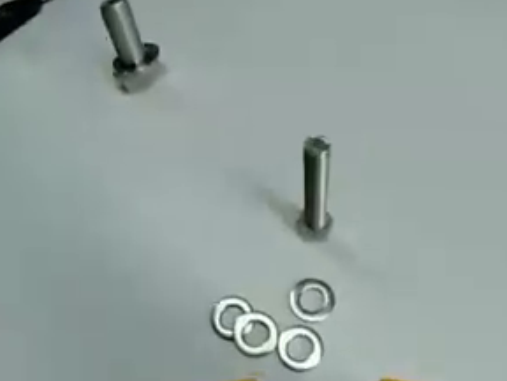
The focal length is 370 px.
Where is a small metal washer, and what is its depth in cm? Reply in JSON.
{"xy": [305, 286], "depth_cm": 15.8}
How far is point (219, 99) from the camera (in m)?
0.21
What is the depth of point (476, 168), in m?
0.19
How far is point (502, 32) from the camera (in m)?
0.26
